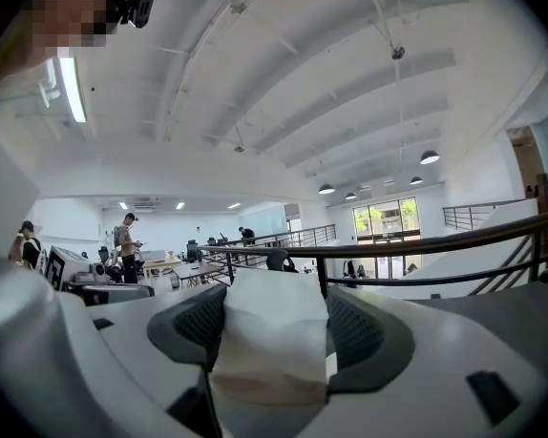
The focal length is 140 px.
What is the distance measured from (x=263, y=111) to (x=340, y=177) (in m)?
5.182

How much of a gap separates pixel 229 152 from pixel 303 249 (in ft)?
13.114

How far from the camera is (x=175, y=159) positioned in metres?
2.931

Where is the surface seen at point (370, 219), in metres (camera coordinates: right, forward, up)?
(4.915, 6.494, -0.005)

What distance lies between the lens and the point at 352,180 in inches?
261.37

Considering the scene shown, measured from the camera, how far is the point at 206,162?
3508 mm

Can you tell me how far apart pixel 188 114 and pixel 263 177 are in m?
2.948

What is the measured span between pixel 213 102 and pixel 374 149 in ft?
17.583

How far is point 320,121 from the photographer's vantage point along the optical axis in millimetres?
3317

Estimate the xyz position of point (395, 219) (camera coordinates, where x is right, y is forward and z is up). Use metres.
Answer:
(5.958, 5.803, -0.055)

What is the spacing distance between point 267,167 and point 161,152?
333.2 cm

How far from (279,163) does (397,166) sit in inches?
209.97

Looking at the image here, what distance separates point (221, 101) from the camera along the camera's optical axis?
90.74 inches

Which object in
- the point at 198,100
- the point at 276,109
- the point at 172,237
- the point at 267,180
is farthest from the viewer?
the point at 172,237

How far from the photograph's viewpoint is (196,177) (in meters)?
3.274

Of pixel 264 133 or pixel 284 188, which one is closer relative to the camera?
pixel 264 133

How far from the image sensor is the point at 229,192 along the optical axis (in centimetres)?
389.3

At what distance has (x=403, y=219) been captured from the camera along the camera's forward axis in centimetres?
570.3

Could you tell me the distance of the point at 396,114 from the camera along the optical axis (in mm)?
2698

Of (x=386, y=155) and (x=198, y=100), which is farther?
(x=386, y=155)

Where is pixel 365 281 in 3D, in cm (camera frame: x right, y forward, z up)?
(56.8, 77.0, -39.7)

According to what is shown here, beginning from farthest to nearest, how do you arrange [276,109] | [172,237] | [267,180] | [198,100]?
[172,237] > [267,180] > [276,109] > [198,100]
